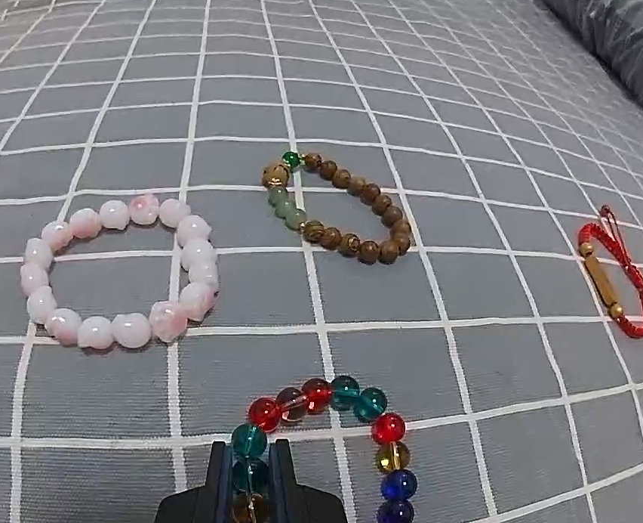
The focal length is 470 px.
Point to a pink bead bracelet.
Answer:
(120,272)

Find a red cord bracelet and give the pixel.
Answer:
[622,276]

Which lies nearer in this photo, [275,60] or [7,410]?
[7,410]

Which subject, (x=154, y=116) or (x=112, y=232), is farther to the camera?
(x=154, y=116)

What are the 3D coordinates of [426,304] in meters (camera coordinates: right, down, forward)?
(0.041, 0.016, 0.178)

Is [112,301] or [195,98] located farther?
[195,98]

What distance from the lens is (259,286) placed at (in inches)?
6.51

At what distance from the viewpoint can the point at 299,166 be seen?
8.48 inches

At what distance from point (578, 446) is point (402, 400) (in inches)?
3.19

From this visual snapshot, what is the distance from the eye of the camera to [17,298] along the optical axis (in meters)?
0.139

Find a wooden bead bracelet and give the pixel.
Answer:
(339, 208)

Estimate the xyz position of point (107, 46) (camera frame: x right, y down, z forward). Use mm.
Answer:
(-144, -163, 285)

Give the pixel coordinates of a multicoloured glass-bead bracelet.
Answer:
(392, 434)

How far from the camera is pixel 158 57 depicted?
0.279 meters

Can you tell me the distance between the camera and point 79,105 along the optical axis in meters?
0.227

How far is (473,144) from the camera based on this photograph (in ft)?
0.907

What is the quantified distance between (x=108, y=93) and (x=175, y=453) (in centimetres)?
21.2

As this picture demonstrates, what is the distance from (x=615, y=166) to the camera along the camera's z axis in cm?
33.3

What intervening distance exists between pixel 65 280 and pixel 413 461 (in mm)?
135

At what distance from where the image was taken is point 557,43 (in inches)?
22.95

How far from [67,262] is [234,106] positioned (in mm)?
133
